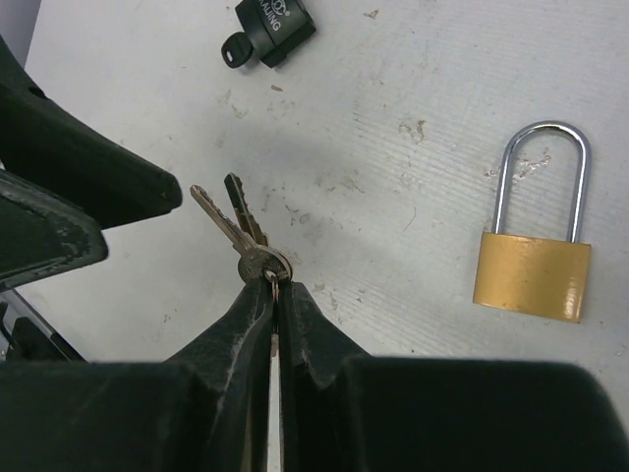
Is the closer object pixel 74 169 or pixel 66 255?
pixel 66 255

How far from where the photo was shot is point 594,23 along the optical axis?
0.848 feet

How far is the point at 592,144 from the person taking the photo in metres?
0.258

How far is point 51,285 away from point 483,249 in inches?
19.07

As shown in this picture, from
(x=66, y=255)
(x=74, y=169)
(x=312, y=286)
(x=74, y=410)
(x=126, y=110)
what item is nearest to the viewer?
(x=74, y=410)

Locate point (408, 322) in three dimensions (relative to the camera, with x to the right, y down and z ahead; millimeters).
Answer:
(65, 60, 304)

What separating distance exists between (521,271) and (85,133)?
24.1cm

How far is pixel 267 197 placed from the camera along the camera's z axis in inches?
14.09

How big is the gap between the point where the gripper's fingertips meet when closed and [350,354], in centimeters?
7.1

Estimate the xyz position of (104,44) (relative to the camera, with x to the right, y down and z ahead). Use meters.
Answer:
(-0.235, -0.214, 0.457)

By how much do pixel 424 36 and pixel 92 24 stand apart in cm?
38.3

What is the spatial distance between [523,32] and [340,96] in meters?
0.125

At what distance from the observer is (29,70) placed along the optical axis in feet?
1.720

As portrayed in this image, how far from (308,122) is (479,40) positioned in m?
0.132

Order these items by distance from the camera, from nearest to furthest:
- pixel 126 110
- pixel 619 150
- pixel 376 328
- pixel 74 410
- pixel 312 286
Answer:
pixel 74 410 → pixel 619 150 → pixel 376 328 → pixel 312 286 → pixel 126 110

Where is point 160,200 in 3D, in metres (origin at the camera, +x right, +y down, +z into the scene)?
(-0.061, -0.014, 0.164)

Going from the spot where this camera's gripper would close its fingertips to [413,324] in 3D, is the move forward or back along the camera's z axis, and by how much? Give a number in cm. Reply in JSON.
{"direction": "forward", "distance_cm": 15.4}

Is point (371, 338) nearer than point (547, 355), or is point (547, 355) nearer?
point (547, 355)

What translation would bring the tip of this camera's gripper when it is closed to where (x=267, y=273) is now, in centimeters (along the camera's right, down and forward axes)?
(-0.2, -0.5, -0.5)

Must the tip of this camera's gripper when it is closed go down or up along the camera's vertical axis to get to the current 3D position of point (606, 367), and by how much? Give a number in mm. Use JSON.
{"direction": "down", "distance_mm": 57}

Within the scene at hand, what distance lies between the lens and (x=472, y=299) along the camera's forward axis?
28.6 cm

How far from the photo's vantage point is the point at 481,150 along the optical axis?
0.935ft

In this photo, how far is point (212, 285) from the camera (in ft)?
1.257

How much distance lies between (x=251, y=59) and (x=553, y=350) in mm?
315

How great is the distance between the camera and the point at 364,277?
320 millimetres

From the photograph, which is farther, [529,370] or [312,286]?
[312,286]

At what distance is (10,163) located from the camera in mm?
169
